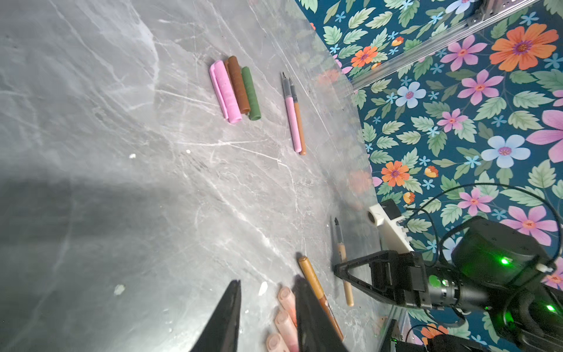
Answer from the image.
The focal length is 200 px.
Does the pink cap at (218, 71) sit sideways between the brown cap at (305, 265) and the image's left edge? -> Yes
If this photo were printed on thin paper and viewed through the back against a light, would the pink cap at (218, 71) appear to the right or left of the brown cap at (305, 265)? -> Right
